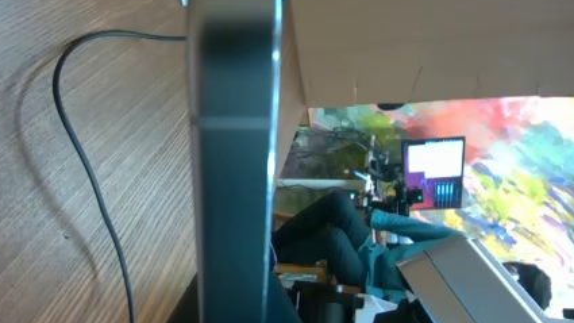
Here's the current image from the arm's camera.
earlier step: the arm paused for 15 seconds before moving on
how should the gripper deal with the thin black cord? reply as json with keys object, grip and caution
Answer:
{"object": "black cable", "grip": "pinch it gently across its width", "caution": "don't yank it or bend it sharply, the ends may be attached to something"}
What depth does the camera see the lit monitor at x=432, y=169 at?
Answer:
Roughly 2.45 meters.
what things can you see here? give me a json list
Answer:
["wooden surface", "black cable", "lit screen", "seated person", "colorful painted wall"]
Looking at this photo, is the spot at x=450, y=54 or the spot at x=426, y=137 farther from where the picture was taken?
Answer:
That would be the spot at x=426, y=137.
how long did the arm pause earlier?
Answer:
15 seconds
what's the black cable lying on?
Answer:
the wooden surface
